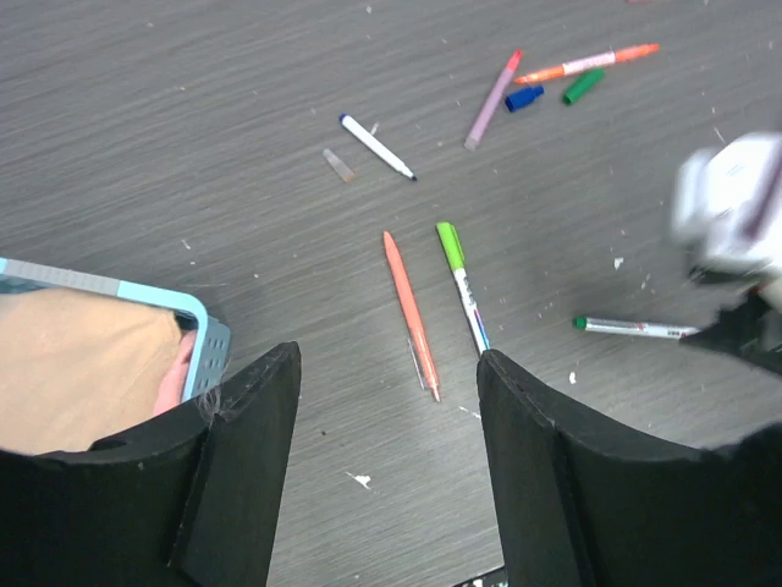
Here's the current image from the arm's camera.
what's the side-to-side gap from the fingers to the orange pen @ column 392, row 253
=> right 0.2 cm
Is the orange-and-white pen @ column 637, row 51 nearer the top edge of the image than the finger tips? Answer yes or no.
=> yes
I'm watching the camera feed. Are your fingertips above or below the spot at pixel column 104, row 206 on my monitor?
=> below
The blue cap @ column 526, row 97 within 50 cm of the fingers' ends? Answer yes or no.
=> yes
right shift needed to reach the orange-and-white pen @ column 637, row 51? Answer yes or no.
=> yes
